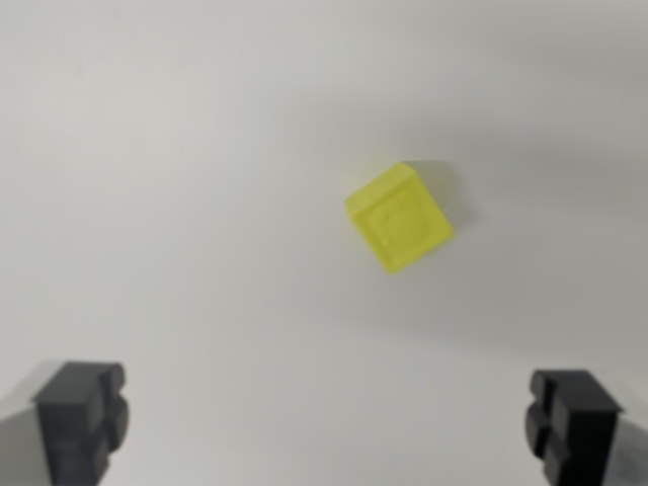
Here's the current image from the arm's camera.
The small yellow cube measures 5.4 cm across.
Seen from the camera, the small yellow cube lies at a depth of 35.0 cm.
